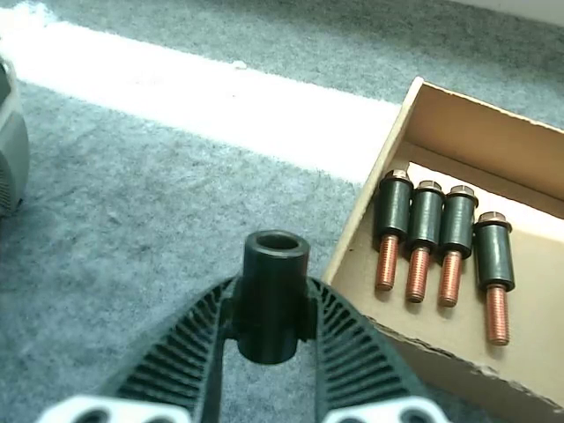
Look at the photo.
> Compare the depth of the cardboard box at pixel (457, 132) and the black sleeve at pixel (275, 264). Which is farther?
cardboard box
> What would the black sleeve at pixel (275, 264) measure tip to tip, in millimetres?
39
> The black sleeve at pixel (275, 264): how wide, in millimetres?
21
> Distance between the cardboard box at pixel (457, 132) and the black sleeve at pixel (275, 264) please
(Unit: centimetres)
19.7
